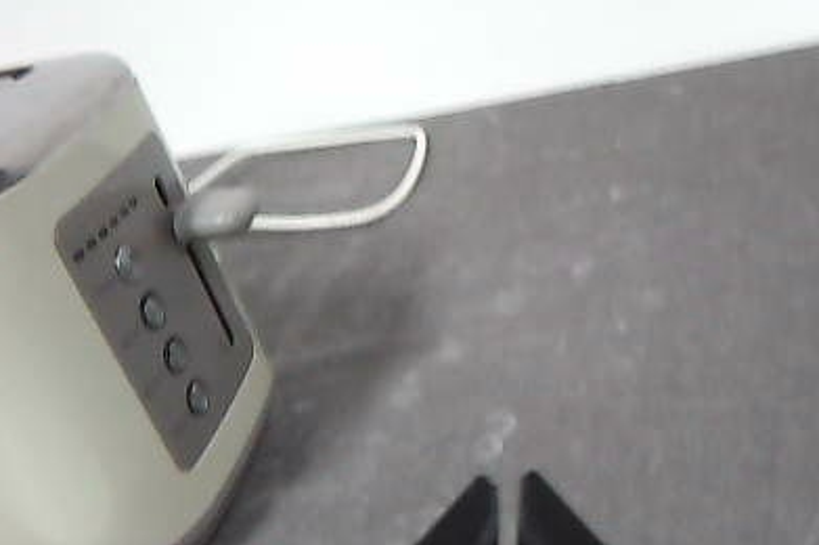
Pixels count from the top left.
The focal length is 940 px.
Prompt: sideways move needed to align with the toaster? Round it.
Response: 6 inches left

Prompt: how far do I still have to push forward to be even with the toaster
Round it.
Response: 7 inches

